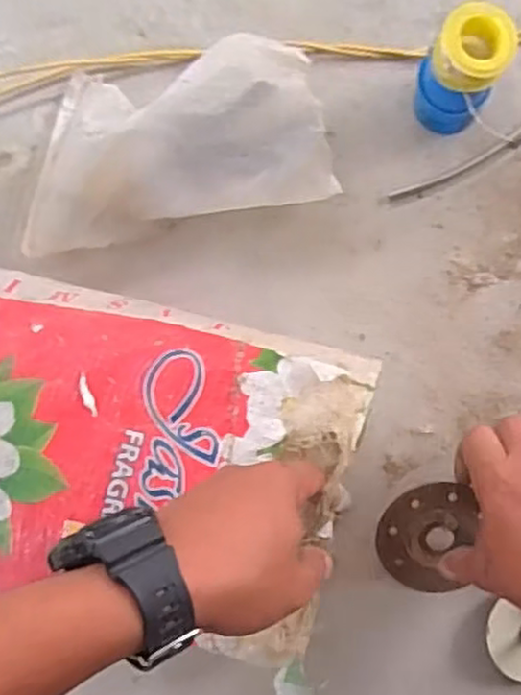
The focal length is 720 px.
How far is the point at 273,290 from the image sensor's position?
0.565m

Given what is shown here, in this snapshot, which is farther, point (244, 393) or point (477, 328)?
point (477, 328)

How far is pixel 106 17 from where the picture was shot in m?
0.636

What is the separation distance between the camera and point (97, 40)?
2.069 feet

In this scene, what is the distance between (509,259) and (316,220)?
0.157 metres

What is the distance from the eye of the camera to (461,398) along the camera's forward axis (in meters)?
0.546

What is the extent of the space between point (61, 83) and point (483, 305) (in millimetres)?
385

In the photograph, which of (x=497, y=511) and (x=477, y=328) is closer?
(x=497, y=511)

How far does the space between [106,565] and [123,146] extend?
34.2cm

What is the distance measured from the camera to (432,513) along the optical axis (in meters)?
0.500

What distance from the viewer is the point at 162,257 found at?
1.866ft

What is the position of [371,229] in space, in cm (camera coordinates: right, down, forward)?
(8.9, -9.3, 58.1)

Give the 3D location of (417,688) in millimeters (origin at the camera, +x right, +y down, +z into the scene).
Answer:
(118, 255, 509)

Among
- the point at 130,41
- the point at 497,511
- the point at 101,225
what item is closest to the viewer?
the point at 497,511

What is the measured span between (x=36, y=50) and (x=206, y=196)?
0.210 metres

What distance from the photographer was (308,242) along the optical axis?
1.900 feet

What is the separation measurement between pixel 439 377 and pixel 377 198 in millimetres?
152

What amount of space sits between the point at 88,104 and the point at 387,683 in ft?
1.648

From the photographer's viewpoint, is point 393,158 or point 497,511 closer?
point 497,511

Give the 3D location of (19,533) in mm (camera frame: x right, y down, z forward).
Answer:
(-148, 114, 436)

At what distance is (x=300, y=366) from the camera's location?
17.27 inches

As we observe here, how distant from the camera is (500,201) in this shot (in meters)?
0.580

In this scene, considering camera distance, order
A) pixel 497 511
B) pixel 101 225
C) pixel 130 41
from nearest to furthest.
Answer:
pixel 497 511
pixel 101 225
pixel 130 41
